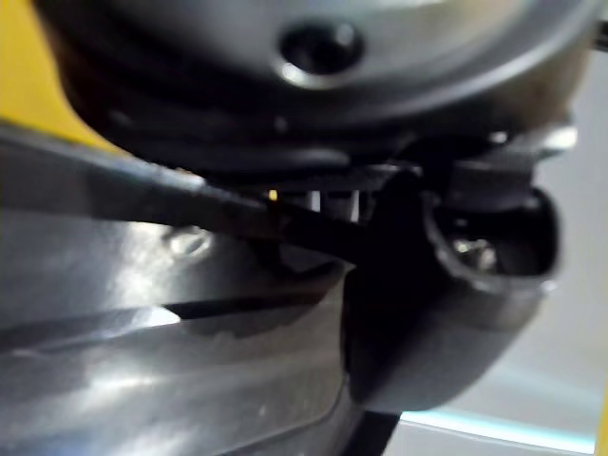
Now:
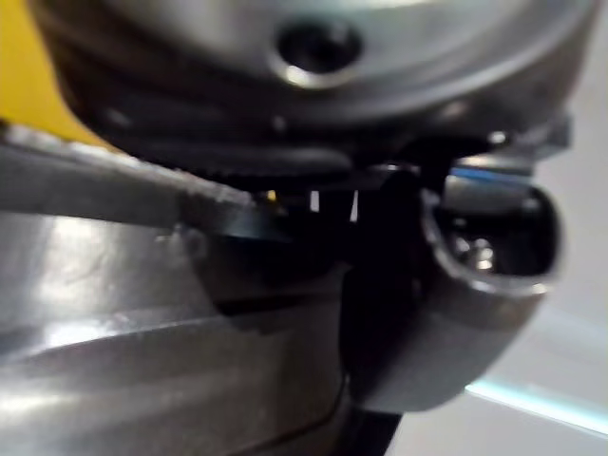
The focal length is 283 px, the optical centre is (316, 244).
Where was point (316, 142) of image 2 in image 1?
on the gripper
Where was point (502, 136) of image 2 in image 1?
on the gripper
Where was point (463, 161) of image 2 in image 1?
moved
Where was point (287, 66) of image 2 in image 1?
moved
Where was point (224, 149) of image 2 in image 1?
on the gripper
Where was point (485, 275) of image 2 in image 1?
on the gripper
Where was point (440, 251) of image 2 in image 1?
on the gripper
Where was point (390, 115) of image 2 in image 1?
on the gripper
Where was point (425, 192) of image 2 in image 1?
on the gripper
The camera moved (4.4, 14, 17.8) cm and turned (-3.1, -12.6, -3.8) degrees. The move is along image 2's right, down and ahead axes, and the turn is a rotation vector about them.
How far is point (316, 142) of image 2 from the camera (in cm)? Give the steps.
Match in image 1: it moves with the camera, so can't triangulate
Depth ≈ 5.1 cm
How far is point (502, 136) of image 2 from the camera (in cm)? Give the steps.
Match in image 1: it moves with the camera, so can't triangulate
Depth ≈ 4.9 cm
